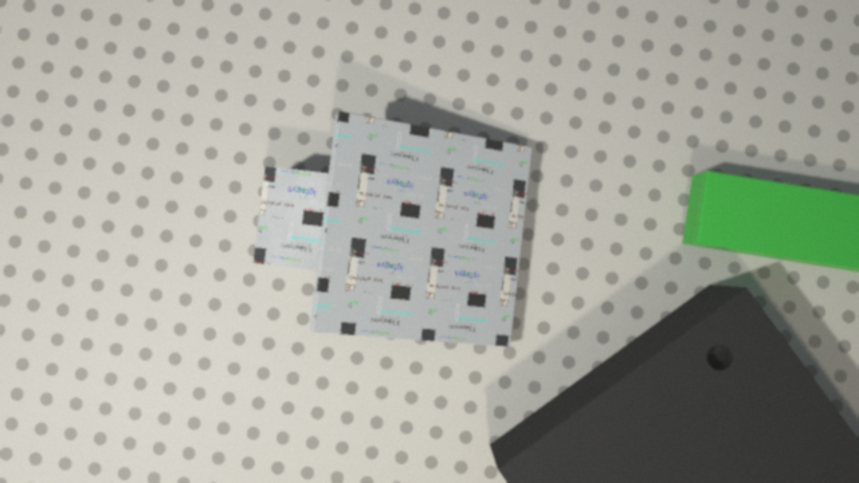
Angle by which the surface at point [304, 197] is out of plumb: 90 deg
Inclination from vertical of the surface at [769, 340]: 90 deg
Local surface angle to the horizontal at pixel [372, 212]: 19 deg
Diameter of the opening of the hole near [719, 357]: 1.7 cm
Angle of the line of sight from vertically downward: 2 deg
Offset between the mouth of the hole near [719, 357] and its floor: 1.1 cm
